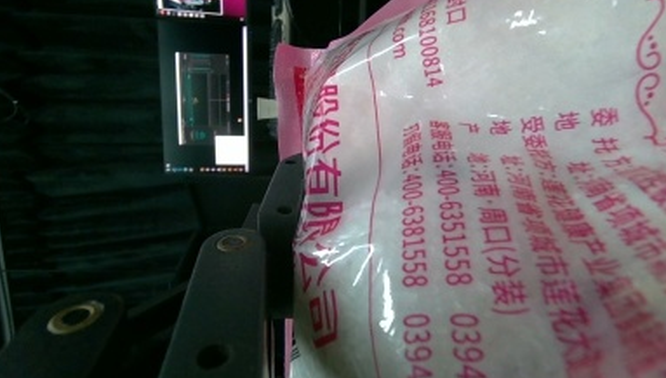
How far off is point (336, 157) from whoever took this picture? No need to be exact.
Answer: Close to 9 centimeters.
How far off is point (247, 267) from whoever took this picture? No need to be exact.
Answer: Close to 7 centimeters.
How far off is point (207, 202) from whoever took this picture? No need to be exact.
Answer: Close to 223 centimeters.
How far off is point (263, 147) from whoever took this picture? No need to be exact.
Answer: Close to 206 centimeters.
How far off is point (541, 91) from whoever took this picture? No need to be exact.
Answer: Close to 9 centimeters.
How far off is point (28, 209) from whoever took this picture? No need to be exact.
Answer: Close to 243 centimeters.
